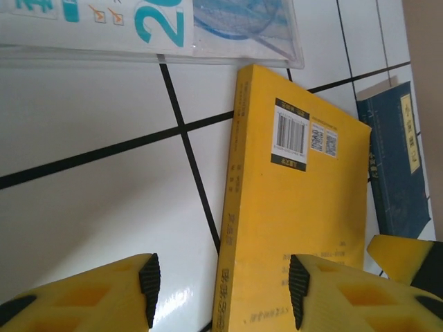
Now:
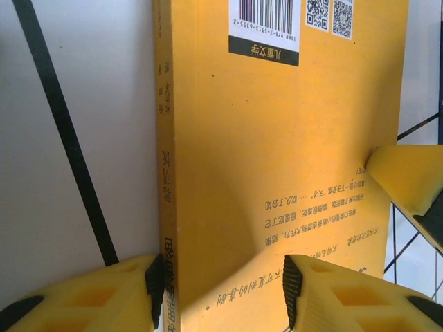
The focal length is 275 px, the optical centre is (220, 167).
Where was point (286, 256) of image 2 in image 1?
on the gripper
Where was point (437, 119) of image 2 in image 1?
[369, 183]
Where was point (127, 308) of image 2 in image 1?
on the gripper
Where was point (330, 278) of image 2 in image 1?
on the gripper
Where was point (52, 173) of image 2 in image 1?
out of view
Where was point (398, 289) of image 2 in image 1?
on the gripper
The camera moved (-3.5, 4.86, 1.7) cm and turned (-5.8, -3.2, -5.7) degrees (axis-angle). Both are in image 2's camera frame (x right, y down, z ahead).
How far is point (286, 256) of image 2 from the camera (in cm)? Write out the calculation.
Match in image 1: it moves with the camera, so can't triangulate
Estimated depth ≈ 9.2 cm
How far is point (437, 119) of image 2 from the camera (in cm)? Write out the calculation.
Match in image 1: (369, 183)
Lens distortion: small
Corrected for the turn = (369, 183) rotated by (5.8, 3.2, 5.7) degrees = (388, 171)
Shift in y = 171 - 119 = 52 px
Pixels from centre = 171 - 167 = 4 px
Depth = (focal length · move down - pixels from centre · move ahead) / shift = (275 · 4.86 - 4 · 1.7) / 52 = (1336.5 - 6.8) / 52 = 1329.7 / 52 = 25.6 cm
